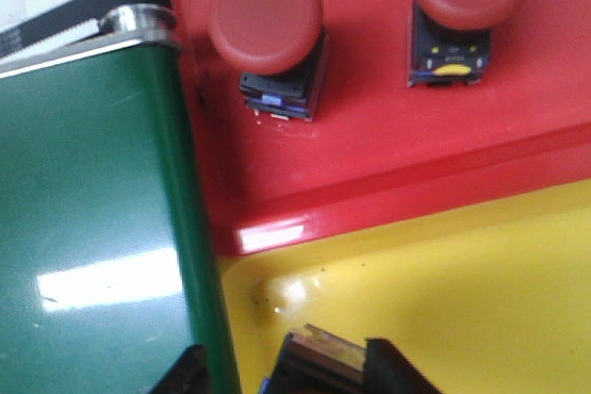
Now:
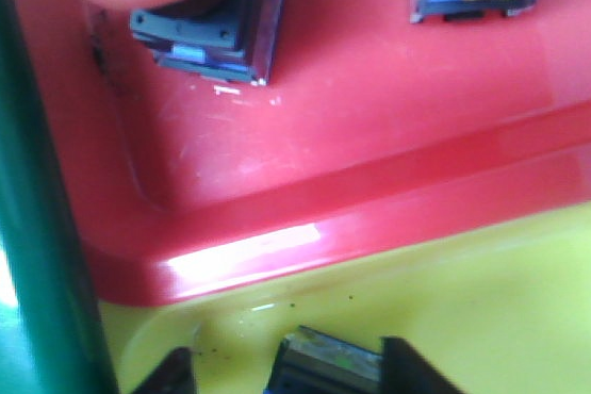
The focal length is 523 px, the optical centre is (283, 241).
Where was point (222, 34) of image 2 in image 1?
[294, 89]
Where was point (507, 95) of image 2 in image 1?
[467, 134]
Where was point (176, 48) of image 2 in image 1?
[264, 96]
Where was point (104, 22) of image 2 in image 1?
[207, 78]
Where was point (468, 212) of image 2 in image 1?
[437, 200]
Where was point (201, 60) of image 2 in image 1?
[279, 104]
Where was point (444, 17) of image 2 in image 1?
[428, 84]
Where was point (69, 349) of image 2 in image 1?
[203, 261]
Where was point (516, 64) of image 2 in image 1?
[473, 115]
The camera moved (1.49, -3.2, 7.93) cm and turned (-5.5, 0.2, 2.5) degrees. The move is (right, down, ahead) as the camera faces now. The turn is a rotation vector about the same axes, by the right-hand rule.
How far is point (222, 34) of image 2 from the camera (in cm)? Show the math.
Same point in image 1: (294, 89)
Lens distortion: small
Corrected for the turn = (294, 89) rotated by (5.5, -0.2, -2.5) degrees = (285, 33)
Parallax in x = 285 - 222 = 63 px
Pixels from centre = 285 - 283 = 2 px
Depth = (focal length · move right - pixels from centre · move ahead) / parallax = (523 · 1.49 - 2 · 7.93) / 63 = (779.27 - 15.86) / 63 = 763.41 / 63 = 12.1 cm
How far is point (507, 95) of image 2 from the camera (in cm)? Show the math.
Same point in image 1: (467, 134)
Lens distortion: small
Corrected for the turn = (467, 134) rotated by (5.5, -0.2, -2.5) degrees = (464, 72)
Parallax in x = 464 - 507 = -43 px
Pixels from centre = 464 - 283 = 181 px
Depth = (focal length · move right - pixels from centre · move ahead) / parallax = (523 · 1.49 - 181 · 7.93) / (-43) = (779.27 - 1435.33) / (-43) = -656.06 / (-43) = 15.3 cm
